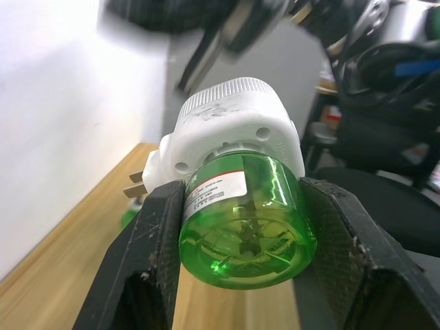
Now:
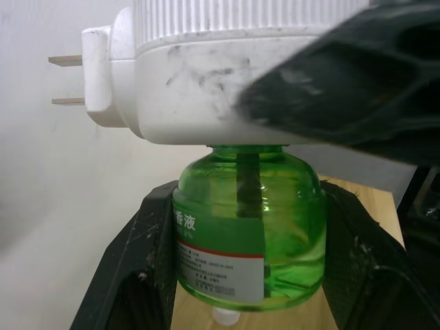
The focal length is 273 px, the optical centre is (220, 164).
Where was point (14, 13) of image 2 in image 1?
out of view
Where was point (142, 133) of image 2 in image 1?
moved
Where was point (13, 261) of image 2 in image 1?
out of view
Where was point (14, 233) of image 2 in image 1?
out of view
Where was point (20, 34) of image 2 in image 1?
out of view
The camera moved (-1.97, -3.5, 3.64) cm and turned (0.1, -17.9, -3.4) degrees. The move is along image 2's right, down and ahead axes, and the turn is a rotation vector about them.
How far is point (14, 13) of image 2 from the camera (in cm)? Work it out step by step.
Match in image 1: out of view, so can't triangulate
Depth by eye ≈ 15.2 cm
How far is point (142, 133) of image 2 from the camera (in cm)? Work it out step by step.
Match in image 1: it moved, so can't triangulate
Depth by eye ≈ 6.0 cm
